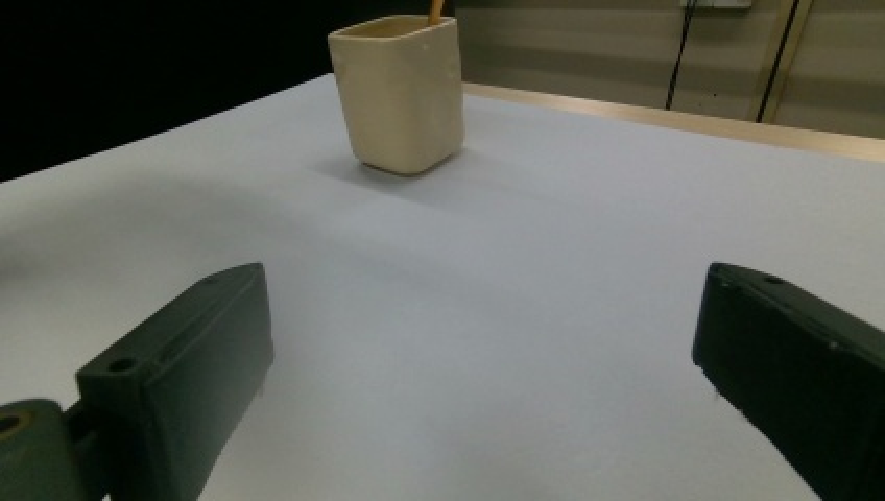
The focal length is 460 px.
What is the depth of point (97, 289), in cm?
29.5
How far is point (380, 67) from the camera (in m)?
0.326
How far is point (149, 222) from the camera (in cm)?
36.4
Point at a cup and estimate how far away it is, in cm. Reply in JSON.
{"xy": [399, 94], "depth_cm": 33.4}
